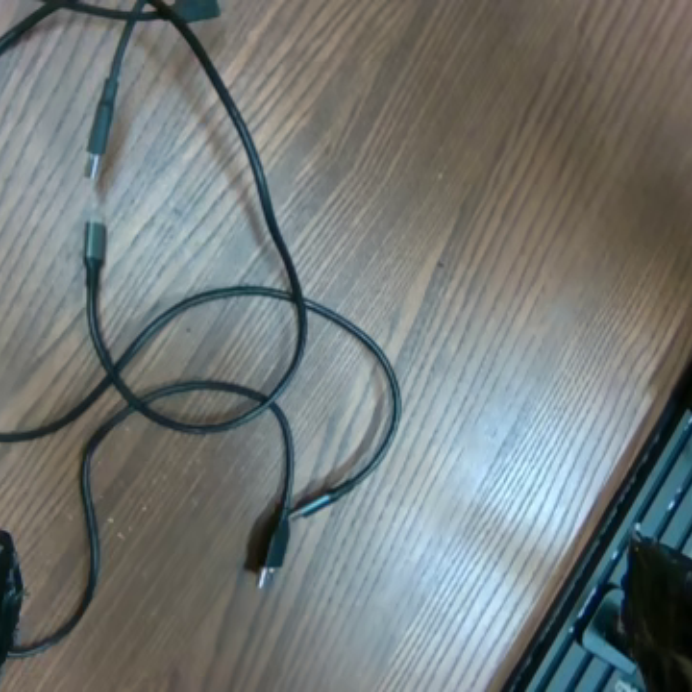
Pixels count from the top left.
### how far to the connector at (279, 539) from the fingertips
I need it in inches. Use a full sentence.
From the end effector fingertips to the connector at (279, 539) it is 11.6 in.

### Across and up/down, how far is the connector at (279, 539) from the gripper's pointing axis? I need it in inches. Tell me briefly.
The gripper should go 1.2 in left and 7.8 in down.

